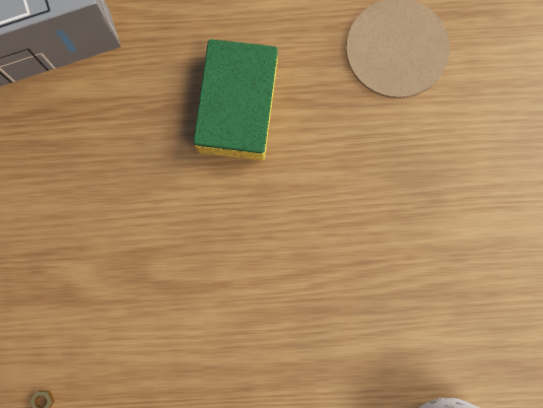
### At what distance from the camera does the nut at (37, 404) appear? Roughly is fine.
574mm

### Tell me the distance from the camera to pixel (198, 83). Roughly is fine.
619mm

### Tell me the distance from the camera to the sponge at (235, 99). Roughly is fine.
582mm

